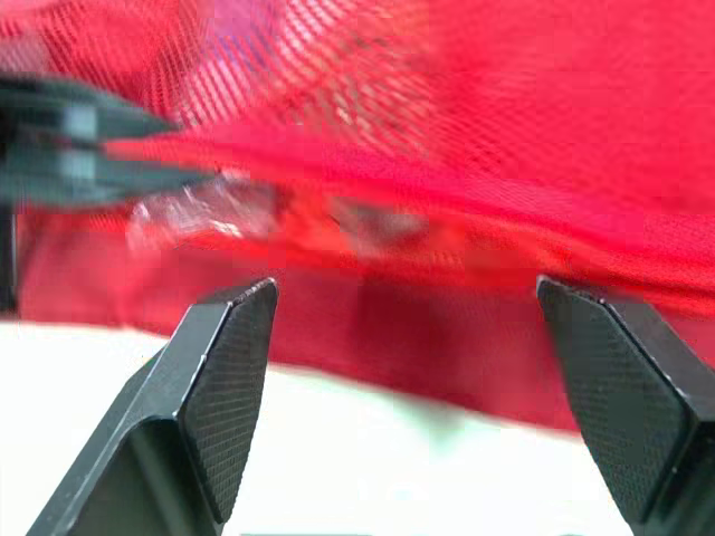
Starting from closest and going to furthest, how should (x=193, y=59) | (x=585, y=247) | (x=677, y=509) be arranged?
(x=677, y=509)
(x=585, y=247)
(x=193, y=59)

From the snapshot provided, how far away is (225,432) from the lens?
0.231 ft

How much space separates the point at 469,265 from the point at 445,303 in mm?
15

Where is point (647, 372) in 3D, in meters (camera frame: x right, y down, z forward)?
(0.043, 0.016, 0.065)

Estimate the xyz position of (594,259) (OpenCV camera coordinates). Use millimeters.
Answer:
(49, -1, 90)

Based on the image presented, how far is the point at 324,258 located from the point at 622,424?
0.09 metres

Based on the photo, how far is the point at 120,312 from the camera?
0.15 metres

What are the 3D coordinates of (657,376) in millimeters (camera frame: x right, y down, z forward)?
(43, 16, 63)

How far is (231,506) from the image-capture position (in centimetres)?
7.2

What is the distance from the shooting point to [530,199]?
93 millimetres

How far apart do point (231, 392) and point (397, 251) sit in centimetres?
6.9

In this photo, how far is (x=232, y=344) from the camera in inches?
2.88

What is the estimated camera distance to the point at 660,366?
0.208 ft

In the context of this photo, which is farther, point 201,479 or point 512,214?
point 512,214

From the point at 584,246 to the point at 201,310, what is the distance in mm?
76

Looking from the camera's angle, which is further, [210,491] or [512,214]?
[512,214]

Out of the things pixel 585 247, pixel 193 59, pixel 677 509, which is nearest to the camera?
pixel 677 509

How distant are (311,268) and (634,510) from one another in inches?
3.93

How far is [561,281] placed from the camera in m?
0.09

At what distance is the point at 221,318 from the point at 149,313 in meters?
0.09

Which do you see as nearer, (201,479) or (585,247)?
(201,479)

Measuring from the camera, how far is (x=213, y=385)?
0.07 metres

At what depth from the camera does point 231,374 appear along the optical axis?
73 millimetres
